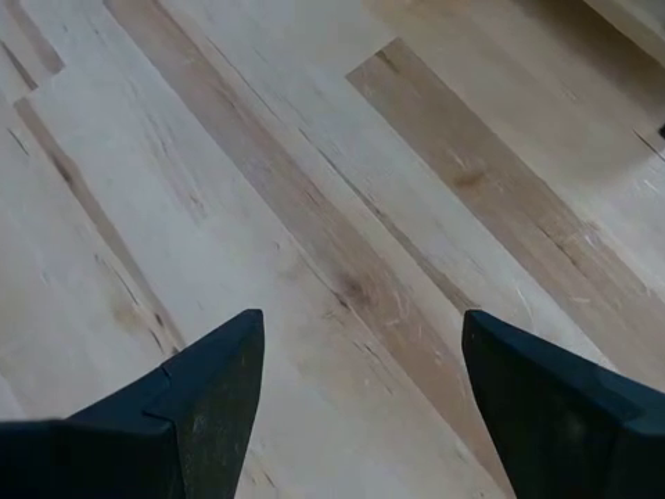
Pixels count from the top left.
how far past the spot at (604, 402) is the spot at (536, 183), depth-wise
19.6 centimeters

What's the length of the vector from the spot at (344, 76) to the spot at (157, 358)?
20.0 centimeters

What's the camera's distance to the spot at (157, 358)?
24.6 centimeters

